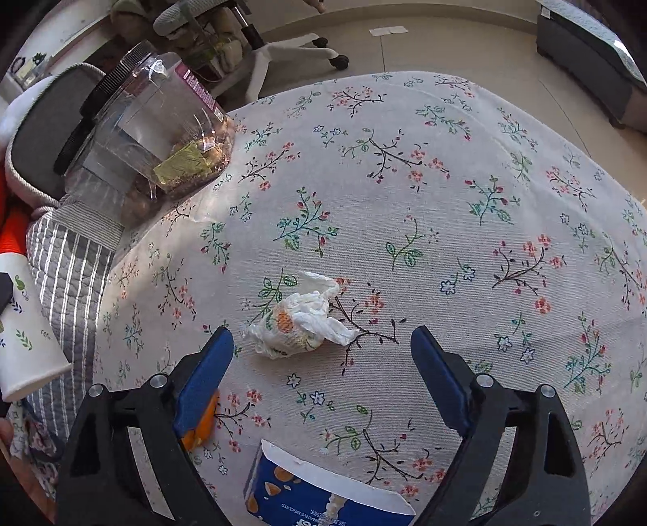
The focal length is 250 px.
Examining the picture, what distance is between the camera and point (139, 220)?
0.828 feet

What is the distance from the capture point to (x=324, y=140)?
7.48 inches

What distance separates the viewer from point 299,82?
0.702 m

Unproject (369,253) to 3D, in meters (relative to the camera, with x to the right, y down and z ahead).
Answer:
(0.027, -0.007, 0.146)

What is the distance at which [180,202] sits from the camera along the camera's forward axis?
0.766 ft

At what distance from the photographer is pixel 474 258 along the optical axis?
12.4cm

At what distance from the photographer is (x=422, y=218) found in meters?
0.142

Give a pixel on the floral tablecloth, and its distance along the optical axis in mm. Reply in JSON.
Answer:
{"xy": [445, 194], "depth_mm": 142}

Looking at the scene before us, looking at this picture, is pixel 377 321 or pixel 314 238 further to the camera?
pixel 314 238

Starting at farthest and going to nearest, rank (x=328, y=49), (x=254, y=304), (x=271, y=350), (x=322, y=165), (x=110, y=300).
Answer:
(x=328, y=49), (x=110, y=300), (x=322, y=165), (x=254, y=304), (x=271, y=350)

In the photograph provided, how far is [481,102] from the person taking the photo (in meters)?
0.163

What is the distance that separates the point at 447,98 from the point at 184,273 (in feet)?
0.930

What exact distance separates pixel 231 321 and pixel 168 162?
0.576 ft

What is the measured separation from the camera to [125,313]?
211 mm

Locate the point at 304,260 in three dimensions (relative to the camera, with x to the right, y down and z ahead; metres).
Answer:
(-0.012, -0.003, 0.158)

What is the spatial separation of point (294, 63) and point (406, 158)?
3.315 ft

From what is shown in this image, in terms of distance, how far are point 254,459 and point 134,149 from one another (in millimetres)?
276

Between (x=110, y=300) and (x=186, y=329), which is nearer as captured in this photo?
(x=186, y=329)
